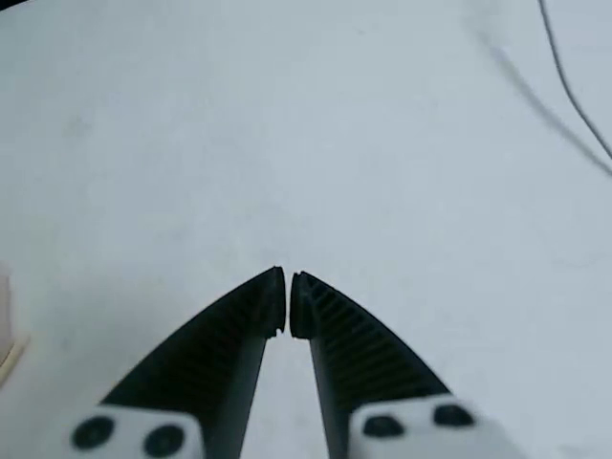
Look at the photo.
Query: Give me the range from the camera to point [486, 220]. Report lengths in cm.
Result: Approximately 27.6 centimeters.
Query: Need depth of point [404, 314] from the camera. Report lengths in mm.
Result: Approximately 262 millimeters.
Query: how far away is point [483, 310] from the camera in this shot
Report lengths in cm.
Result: Approximately 26.1 centimeters.
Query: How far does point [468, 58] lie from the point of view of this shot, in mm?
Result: Approximately 308 millimeters.
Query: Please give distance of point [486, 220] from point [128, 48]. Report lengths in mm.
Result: Approximately 278 millimeters.
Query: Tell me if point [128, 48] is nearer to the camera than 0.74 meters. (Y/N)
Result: Y.
